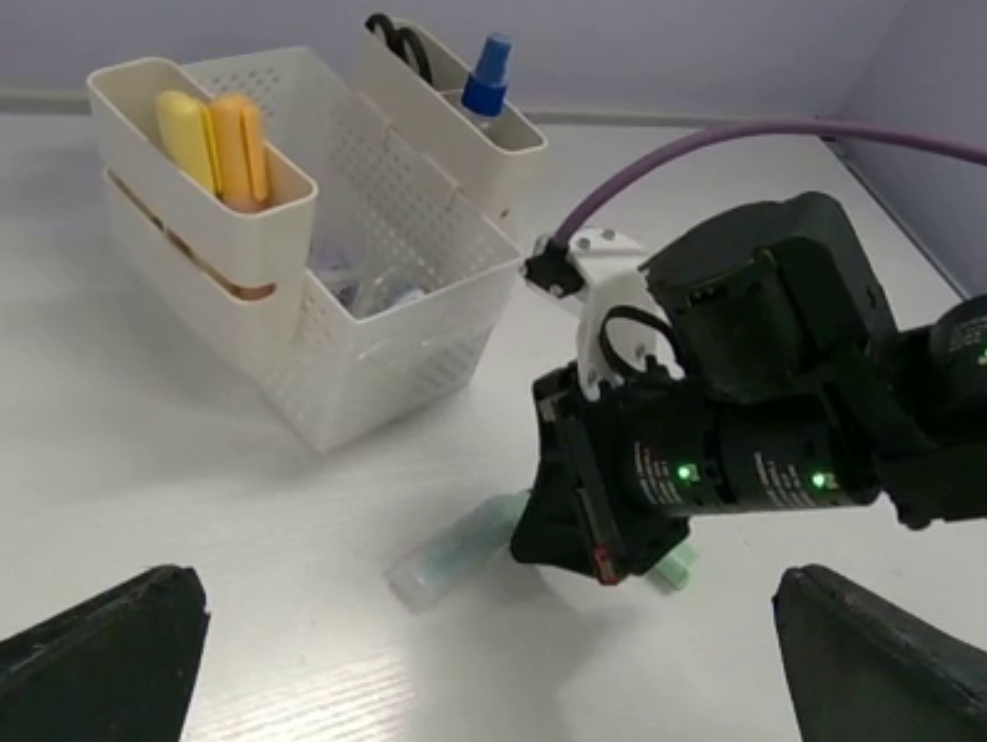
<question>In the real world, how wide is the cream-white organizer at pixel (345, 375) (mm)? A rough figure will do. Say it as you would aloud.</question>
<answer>two hundred thirty-one millimetres</answer>
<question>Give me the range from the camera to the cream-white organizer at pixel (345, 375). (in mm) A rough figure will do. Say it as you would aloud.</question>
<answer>four hundred seventy-three millimetres</answer>
